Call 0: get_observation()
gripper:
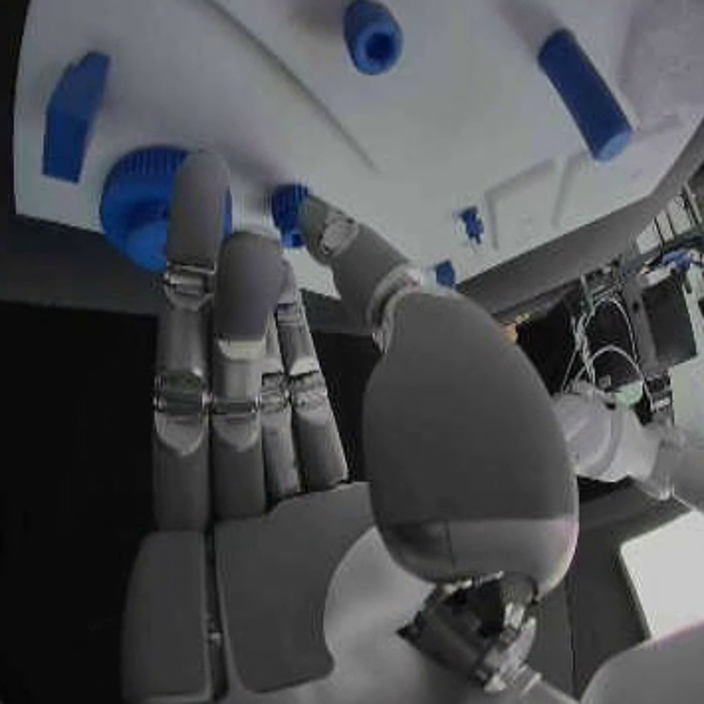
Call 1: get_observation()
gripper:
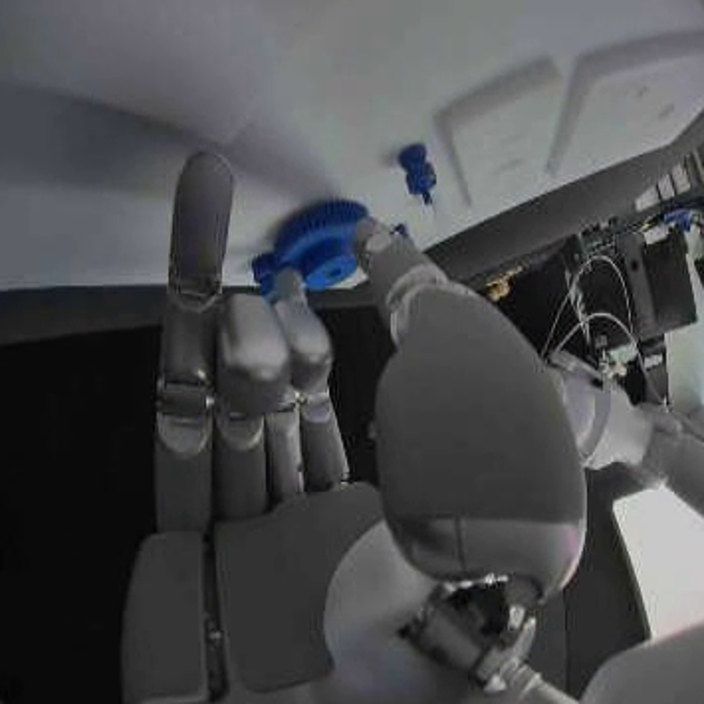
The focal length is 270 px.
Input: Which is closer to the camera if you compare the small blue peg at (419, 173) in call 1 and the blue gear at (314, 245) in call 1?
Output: the small blue peg
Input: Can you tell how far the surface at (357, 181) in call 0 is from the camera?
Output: about 126 mm
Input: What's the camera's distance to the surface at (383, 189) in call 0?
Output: about 136 mm
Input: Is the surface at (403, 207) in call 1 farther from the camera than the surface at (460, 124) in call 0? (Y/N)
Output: Y
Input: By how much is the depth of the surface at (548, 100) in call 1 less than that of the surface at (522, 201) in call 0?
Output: 85 mm
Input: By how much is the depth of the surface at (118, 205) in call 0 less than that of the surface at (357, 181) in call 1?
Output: 42 mm
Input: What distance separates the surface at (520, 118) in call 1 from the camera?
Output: about 84 mm
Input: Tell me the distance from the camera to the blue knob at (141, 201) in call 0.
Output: about 79 mm
